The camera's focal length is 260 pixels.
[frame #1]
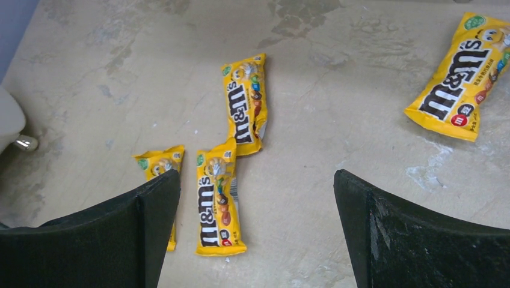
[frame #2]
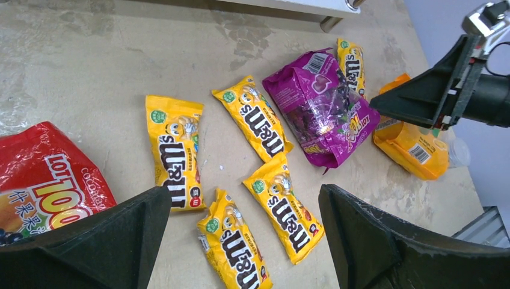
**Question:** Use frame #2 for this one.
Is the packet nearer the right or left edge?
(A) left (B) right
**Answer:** (A) left

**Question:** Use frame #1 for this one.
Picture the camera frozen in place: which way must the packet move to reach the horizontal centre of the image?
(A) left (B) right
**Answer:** (A) left

